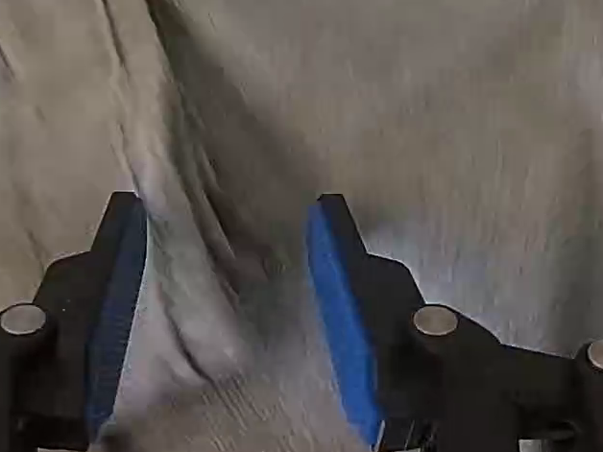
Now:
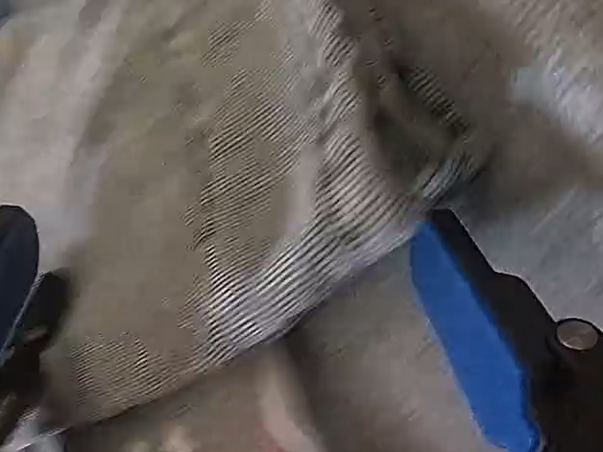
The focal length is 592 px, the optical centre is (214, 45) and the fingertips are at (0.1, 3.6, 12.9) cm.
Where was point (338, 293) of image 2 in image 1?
[166, 402]
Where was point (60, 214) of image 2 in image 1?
out of view
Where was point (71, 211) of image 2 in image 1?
out of view
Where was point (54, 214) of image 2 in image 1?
out of view
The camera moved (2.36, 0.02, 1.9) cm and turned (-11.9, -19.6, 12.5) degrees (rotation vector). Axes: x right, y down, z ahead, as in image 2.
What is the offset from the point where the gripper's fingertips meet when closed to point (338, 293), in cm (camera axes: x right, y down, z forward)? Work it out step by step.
Same point in image 1: (166, 402)
Lens distortion: too large to triangulate
Depth by eye ≈ 12.8 cm
Right of the camera ≈ 2.9 cm
Down from the camera ≈ 5.8 cm
From the fingertips = (right, down, depth) - fingertips = (2.9, 5.8, 12.8) - (0.1, 3.6, 12.9) = (2.8, 2.2, -0.1) cm
Between the fingers? no
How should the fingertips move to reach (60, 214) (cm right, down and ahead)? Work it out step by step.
Same point in image 1: out of view, so can't triangulate
Depth by eye ≈ 24.2 cm
Right of the camera ≈ -6.7 cm
Down from the camera ≈ 7.3 cm
From the fingertips = (right, down, depth) - fingertips = (-6.7, 7.3, 24.2) - (0.1, 3.6, 12.9) = (-6.8, 3.7, 11.3) cm
Between the fingers? no
